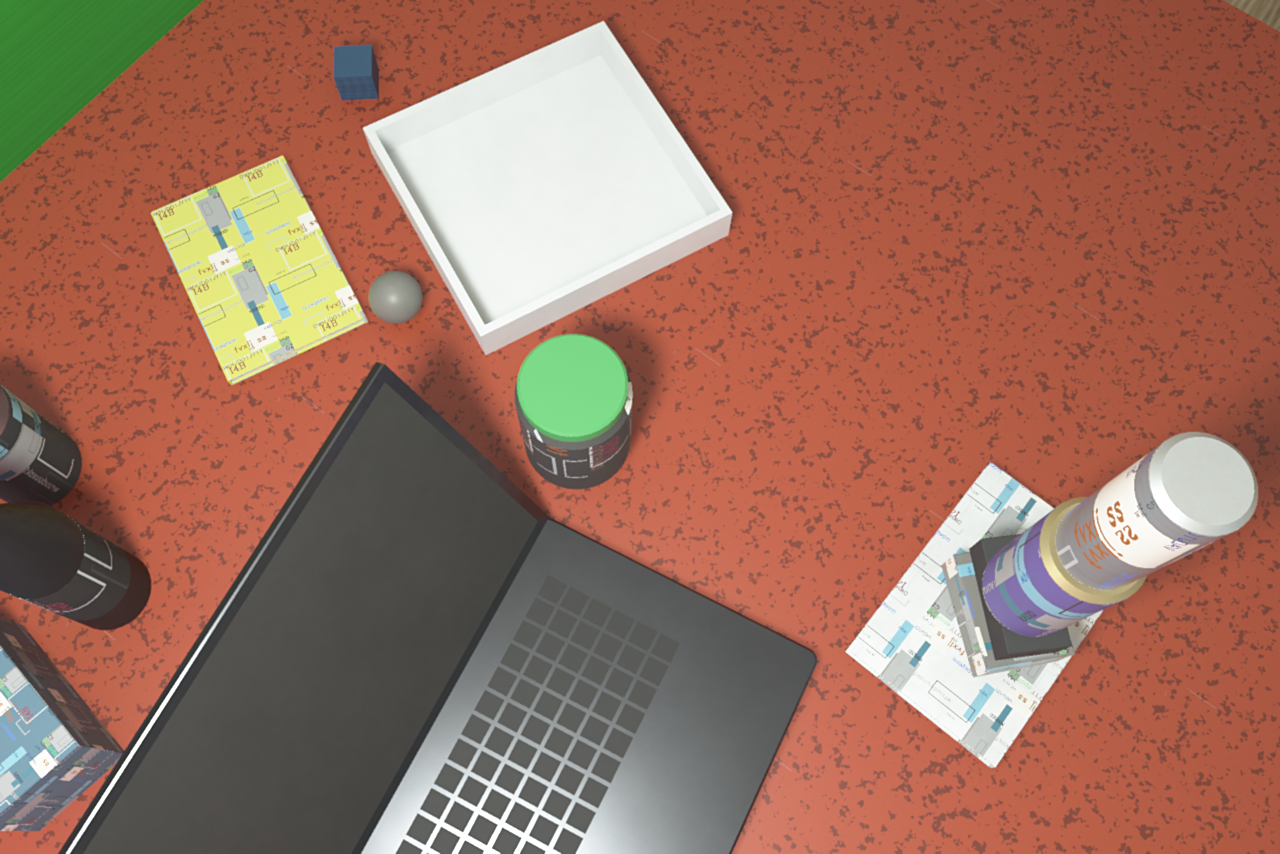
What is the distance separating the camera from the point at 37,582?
71.4 centimetres

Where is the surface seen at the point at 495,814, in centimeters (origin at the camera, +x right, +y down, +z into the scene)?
(-10.1, 27.1, 79.3)

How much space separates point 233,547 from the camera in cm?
86.8

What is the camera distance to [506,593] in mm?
848

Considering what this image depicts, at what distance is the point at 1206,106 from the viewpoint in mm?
1026

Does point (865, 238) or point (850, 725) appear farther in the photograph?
point (865, 238)

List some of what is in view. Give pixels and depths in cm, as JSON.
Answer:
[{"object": "ball", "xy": [395, 297], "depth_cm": 89.9}, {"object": "cube", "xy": [356, 72], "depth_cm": 98.0}]

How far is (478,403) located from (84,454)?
1.016ft

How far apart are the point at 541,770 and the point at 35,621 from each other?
0.395m

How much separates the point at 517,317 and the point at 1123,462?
49.7 cm

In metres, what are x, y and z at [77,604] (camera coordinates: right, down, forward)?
(-0.382, 0.121, 0.771)

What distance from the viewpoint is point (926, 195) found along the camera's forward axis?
0.987 metres

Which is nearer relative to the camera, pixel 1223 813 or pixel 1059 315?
pixel 1223 813

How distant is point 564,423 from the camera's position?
0.779 metres

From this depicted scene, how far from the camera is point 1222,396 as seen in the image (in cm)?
92.8

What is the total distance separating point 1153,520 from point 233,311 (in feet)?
2.310

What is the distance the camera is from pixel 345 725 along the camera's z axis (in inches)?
29.44

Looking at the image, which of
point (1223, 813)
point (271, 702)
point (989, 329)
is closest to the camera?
point (271, 702)
